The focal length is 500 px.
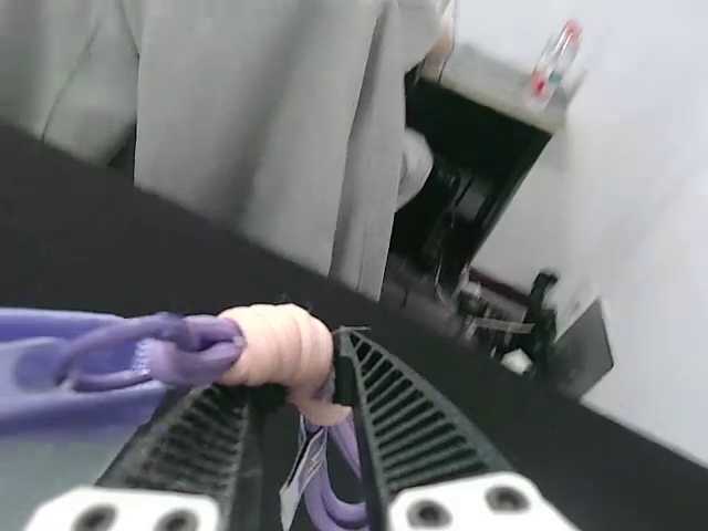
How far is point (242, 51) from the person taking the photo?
48.5 centimetres

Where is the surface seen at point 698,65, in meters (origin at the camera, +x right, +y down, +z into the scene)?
(0.832, -0.463, 1.184)

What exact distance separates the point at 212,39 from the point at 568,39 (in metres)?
1.250

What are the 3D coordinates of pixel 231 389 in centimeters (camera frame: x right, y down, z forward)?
(-2.3, 2.5, 9.8)

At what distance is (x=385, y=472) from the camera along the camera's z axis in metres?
0.086

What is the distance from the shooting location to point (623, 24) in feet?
4.279

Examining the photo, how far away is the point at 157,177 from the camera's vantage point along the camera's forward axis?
0.550 m

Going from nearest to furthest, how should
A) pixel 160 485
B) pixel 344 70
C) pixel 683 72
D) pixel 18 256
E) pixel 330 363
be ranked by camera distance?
1. pixel 160 485
2. pixel 330 363
3. pixel 18 256
4. pixel 344 70
5. pixel 683 72

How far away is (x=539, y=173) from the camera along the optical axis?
158.3cm

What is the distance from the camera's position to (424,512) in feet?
0.252

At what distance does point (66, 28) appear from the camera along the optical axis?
49.0cm

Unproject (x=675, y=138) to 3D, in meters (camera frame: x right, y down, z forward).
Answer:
(0.798, -0.297, 1.224)

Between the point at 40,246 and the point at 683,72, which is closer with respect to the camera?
the point at 40,246

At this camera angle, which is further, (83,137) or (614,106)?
(614,106)

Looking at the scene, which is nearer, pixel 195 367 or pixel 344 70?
pixel 195 367

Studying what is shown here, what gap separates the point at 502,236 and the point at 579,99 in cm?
49.8

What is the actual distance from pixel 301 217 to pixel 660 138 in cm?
111.8

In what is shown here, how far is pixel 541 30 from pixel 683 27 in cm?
35.5

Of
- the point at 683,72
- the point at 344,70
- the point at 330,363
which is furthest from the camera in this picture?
the point at 683,72

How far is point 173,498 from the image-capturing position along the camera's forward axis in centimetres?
7.5

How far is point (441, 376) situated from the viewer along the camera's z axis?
39.3cm

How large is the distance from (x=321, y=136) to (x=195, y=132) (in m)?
0.131

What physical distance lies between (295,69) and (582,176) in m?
1.218
